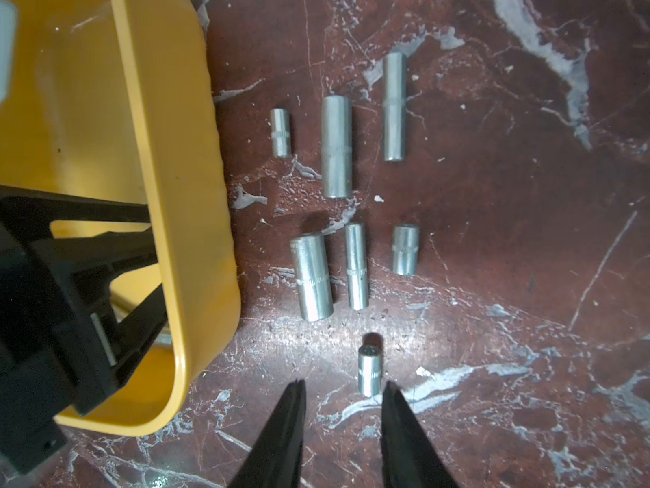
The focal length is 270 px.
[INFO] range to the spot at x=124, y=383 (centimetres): 13
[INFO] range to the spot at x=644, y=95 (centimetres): 11
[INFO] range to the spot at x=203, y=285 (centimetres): 15
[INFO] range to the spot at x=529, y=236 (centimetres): 14
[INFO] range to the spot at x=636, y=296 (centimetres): 13
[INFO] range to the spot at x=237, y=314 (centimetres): 19
